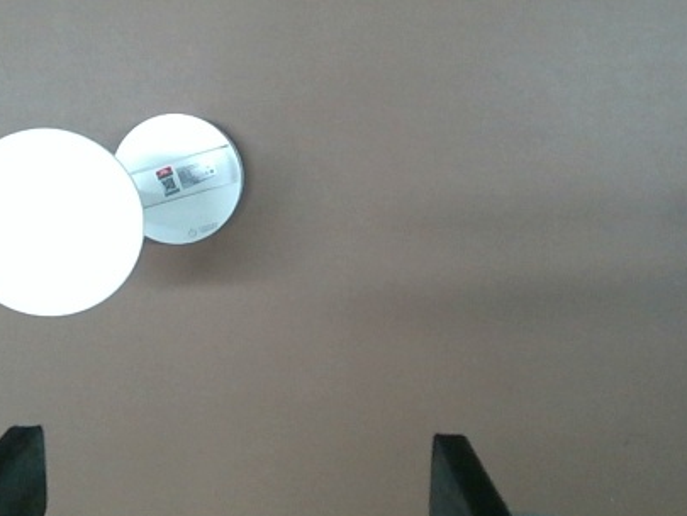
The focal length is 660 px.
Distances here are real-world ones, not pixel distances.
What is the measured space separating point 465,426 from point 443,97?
0.323 m

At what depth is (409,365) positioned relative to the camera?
661 millimetres

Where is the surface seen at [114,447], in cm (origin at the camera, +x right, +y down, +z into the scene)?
(-22.9, 18.9, 64.8)

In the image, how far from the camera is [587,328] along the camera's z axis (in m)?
0.670

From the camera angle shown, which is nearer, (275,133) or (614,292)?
(275,133)

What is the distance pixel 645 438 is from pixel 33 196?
0.619 meters

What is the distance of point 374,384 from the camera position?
660mm

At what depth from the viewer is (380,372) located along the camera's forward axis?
65.9 centimetres

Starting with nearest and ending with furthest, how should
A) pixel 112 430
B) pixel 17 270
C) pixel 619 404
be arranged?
pixel 17 270 → pixel 112 430 → pixel 619 404

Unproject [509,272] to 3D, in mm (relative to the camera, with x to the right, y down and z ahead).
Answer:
(159, 13, 654)

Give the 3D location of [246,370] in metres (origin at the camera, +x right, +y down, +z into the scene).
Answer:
(-0.096, 0.110, 0.647)

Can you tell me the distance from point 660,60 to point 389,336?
0.364 metres

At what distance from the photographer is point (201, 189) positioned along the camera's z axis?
1.921ft

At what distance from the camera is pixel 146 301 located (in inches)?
24.66

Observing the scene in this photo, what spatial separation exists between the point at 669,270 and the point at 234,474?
47.1 cm

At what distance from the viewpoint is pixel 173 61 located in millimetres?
591

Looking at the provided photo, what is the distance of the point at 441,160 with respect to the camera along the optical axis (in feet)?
2.067

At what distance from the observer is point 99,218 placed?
15.52 inches

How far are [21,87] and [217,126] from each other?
0.188m

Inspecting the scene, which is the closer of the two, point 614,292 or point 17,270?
point 17,270

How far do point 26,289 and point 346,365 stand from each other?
339 mm

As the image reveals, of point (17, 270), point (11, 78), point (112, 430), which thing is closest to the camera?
point (17, 270)

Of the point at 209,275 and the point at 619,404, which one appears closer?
the point at 209,275
